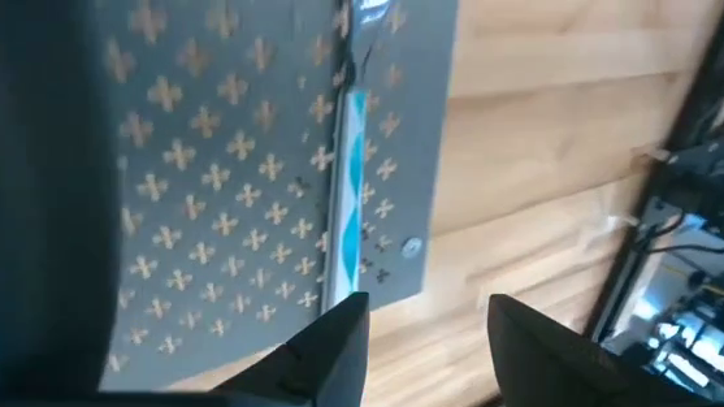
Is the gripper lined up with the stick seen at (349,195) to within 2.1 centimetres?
no

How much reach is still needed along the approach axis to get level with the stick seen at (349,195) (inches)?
1.6

